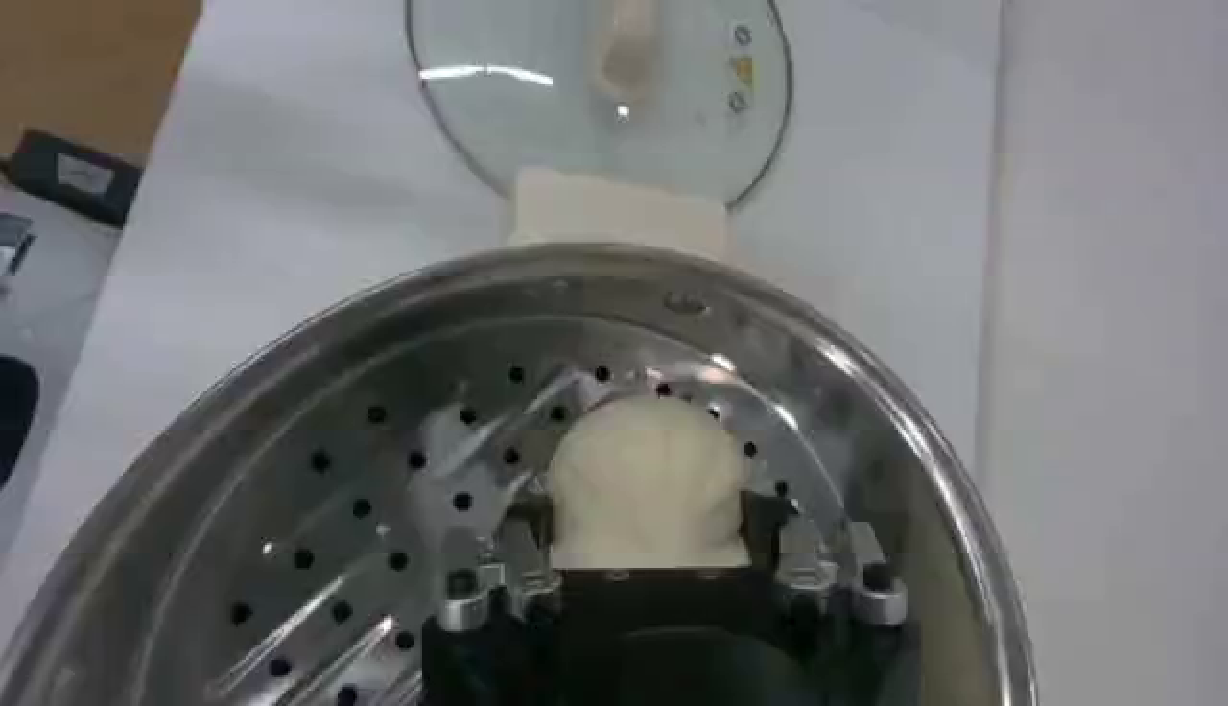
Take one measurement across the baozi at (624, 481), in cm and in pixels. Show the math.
Actual size ≈ 5.9 cm
Endpoints: (547, 483), (745, 480)
Size in pixels = sqrt((745 - 547)^2 + (483 - 480)^2) = 198 px
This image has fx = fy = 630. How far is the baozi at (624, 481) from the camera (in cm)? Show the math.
Depth = focal length * actual size / size in pixels = 630 * 5.9 / 198 = 18.8 cm
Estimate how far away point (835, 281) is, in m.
0.472
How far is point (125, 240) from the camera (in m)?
0.350
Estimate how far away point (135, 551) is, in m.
0.158
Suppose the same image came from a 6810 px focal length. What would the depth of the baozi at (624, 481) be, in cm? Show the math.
Depth = focal length * actual size / size in pixels = 6810 * 5.9 / 198 = 202.9 cm
